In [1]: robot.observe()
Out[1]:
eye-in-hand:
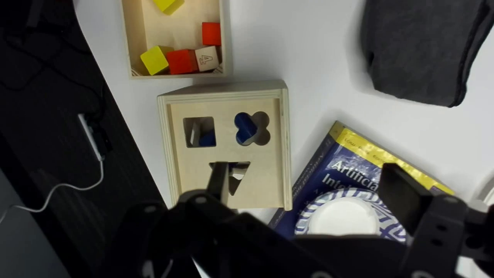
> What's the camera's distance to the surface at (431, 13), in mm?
About 363 millimetres
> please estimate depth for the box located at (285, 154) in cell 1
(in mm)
About 313 millimetres
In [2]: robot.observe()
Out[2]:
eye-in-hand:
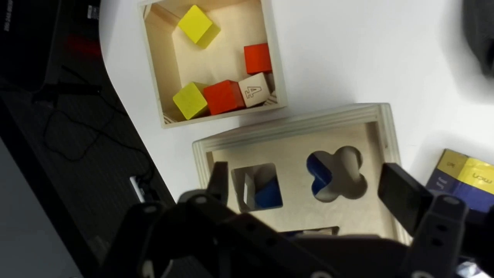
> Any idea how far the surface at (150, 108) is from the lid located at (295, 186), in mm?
About 245 millimetres
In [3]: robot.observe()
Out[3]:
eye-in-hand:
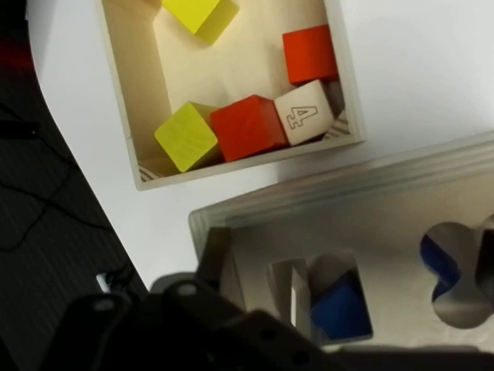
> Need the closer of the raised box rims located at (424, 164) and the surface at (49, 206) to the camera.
The raised box rims located at (424, 164)
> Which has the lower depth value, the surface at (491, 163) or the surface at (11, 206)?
The surface at (491, 163)
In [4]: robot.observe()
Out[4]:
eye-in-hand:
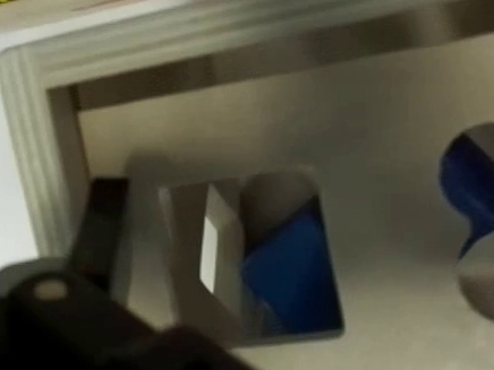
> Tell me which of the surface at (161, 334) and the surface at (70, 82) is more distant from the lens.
The surface at (70, 82)
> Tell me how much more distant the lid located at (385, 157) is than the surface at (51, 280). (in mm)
About 43 millimetres
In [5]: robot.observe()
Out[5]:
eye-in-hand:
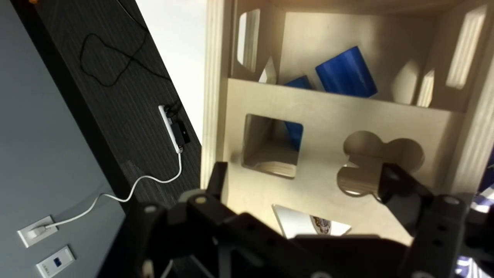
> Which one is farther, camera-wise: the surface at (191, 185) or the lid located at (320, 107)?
The surface at (191, 185)
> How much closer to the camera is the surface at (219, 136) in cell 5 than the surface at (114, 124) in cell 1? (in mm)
1120 millimetres
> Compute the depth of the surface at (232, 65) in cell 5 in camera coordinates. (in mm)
About 174 millimetres
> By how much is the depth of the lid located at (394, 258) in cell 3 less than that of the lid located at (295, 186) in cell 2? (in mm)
47 millimetres
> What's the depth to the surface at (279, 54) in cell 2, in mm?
About 311 millimetres
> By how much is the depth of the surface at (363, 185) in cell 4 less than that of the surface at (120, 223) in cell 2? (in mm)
1183 millimetres
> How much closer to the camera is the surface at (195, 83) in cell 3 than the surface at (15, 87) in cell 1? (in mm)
963 millimetres
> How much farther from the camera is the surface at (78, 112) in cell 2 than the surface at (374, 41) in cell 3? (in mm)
1029 millimetres
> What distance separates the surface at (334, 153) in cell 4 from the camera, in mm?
About 161 millimetres
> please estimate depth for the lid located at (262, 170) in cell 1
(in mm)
About 325 millimetres
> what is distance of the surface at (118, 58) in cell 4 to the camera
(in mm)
About 159 millimetres
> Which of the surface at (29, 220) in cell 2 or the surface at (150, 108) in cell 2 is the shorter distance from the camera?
The surface at (150, 108) in cell 2
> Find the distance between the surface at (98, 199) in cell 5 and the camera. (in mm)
About 1329 millimetres
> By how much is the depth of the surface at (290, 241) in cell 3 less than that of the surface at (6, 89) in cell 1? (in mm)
1116 millimetres
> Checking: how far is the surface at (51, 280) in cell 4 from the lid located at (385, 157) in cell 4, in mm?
About 71 millimetres
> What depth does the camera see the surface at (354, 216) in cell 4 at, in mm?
About 164 millimetres
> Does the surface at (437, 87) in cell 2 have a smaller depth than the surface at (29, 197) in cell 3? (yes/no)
Yes
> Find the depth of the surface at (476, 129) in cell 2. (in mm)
About 293 millimetres
